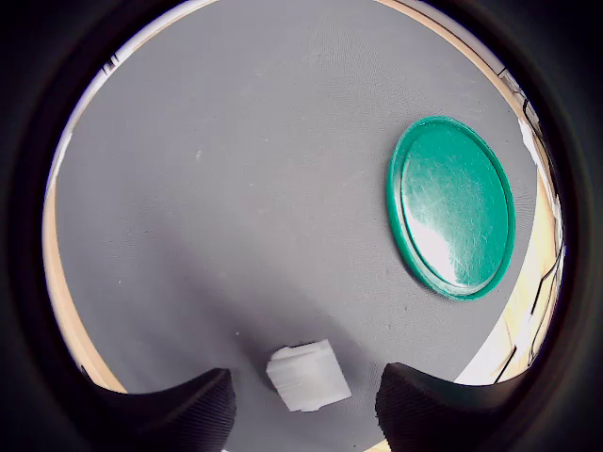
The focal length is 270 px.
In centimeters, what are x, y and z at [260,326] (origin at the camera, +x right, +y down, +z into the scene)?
(-1.6, 3.3, 8.9)

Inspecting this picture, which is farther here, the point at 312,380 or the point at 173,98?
the point at 173,98

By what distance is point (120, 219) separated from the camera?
0.091m

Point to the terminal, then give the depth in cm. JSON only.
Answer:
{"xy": [307, 376], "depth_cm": 7.8}

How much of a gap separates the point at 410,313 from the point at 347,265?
0.033 meters

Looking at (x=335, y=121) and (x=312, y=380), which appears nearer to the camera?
(x=312, y=380)

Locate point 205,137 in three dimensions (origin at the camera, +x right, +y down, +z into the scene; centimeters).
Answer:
(-4.1, -4.0, 9.6)

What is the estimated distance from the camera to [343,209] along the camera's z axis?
0.095 metres

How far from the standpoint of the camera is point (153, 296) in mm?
88

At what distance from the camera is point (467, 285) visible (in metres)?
0.091

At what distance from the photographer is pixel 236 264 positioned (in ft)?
0.300

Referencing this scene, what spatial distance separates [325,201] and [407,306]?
51 millimetres

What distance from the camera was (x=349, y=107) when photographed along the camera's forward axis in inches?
3.94

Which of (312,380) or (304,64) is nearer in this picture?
(312,380)

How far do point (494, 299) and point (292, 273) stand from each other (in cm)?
10.6

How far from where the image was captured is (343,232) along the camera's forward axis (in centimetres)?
9.4

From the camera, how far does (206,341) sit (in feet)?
0.286

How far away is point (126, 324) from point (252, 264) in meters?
0.074
